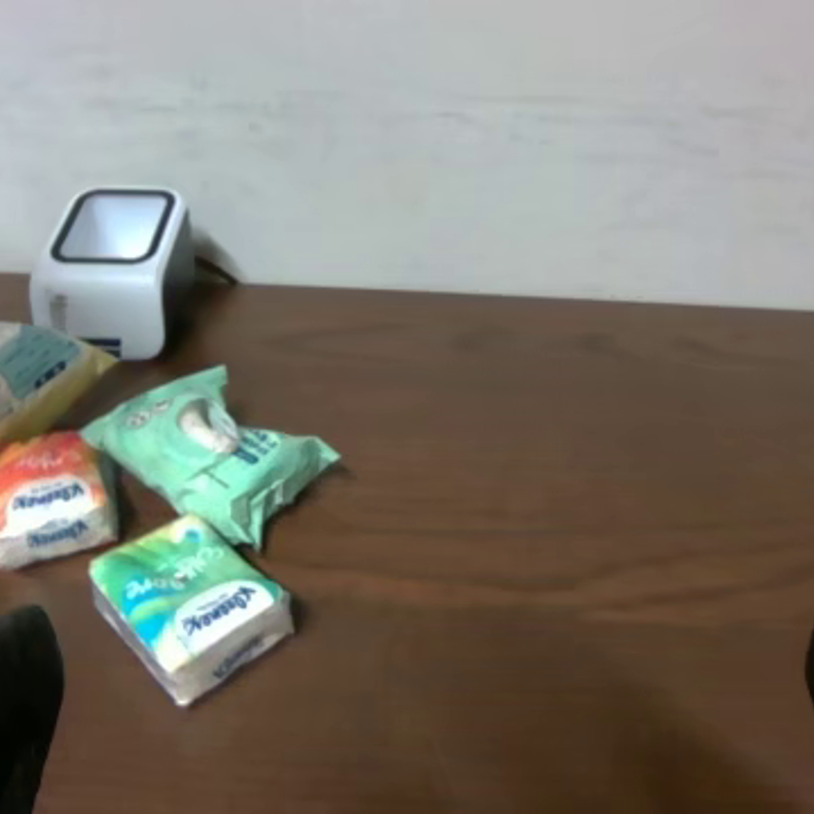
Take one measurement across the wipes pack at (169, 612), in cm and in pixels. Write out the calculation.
Physical size ≈ 5.0 cm
Endpoints: (128, 642), (242, 561)
Apparent size = √((242 − 128)² + (642 − 561)²) = 140 px
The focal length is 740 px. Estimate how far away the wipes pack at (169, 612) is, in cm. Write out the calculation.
Depth = focal length × physical size / apparent size = 740 × 5.0 / 140 = 26.4 cm
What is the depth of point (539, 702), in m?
0.278
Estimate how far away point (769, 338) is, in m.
0.553
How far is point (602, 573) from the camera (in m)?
0.337
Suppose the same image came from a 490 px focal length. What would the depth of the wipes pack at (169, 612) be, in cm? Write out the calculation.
Depth = focal length × physical size / apparent size = 490 × 5.0 / 140 = 17.5 cm
